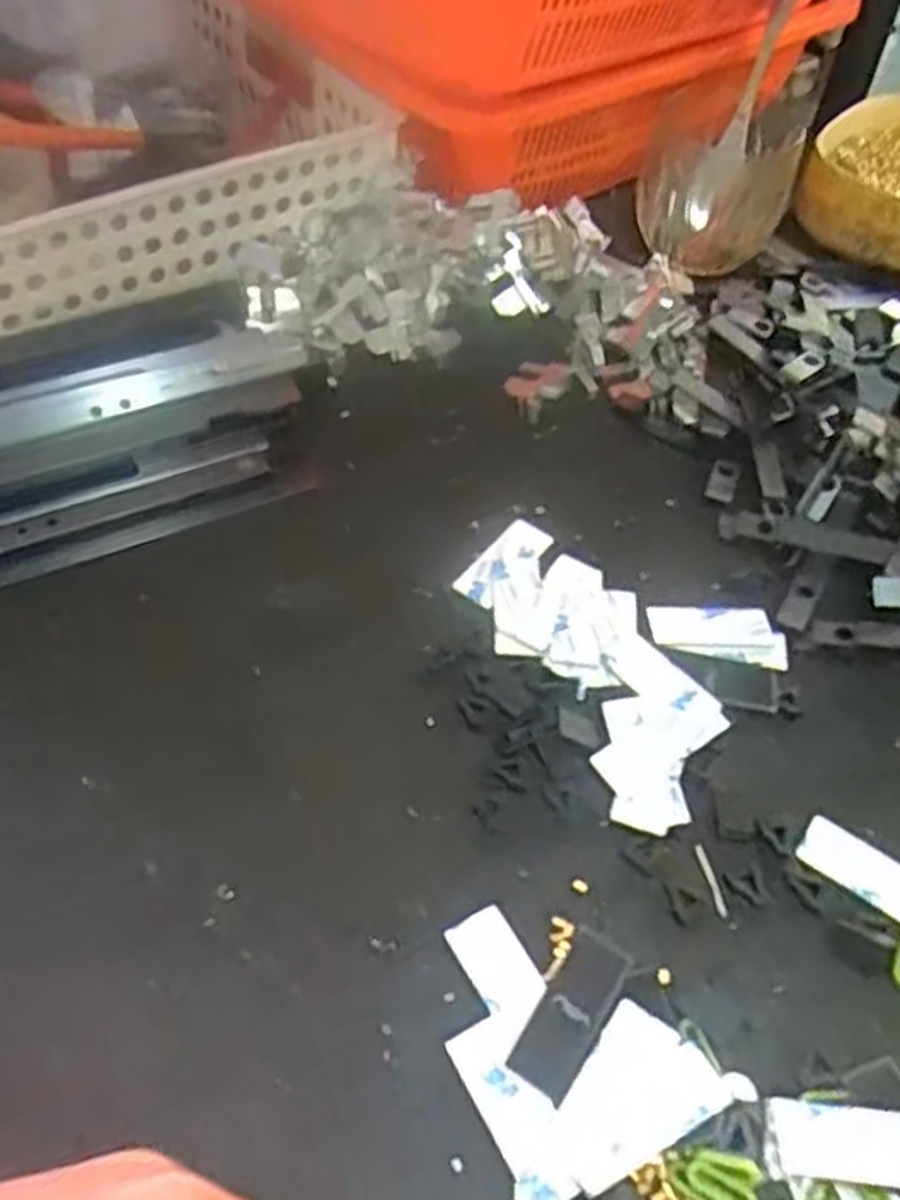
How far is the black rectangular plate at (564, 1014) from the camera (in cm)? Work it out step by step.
Edge pixels: (610, 940), (531, 1085)
Real size ≈ 5.1 cm
Size in the image = sqrt((610 - 531)^2 + (1085 - 940)^2) = 165 px
Focal length ≈ 1010 px
Distance = focal length * real size / size in the image = 1010 * 5.1 / 165 = 31.2 cm
